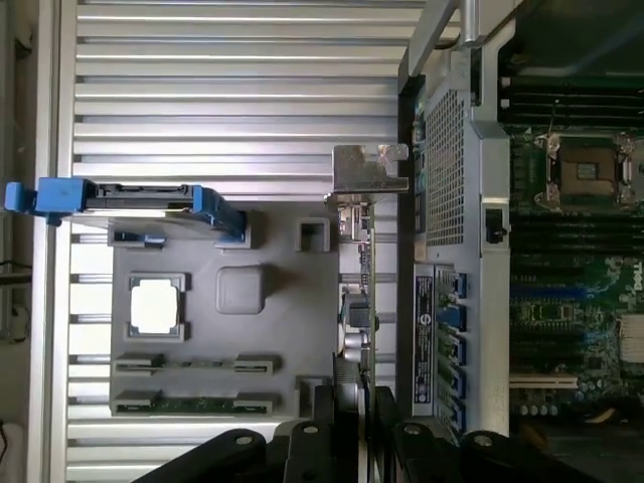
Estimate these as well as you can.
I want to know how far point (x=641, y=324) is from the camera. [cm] ~36.5 cm
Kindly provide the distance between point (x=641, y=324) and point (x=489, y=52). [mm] ~301 mm
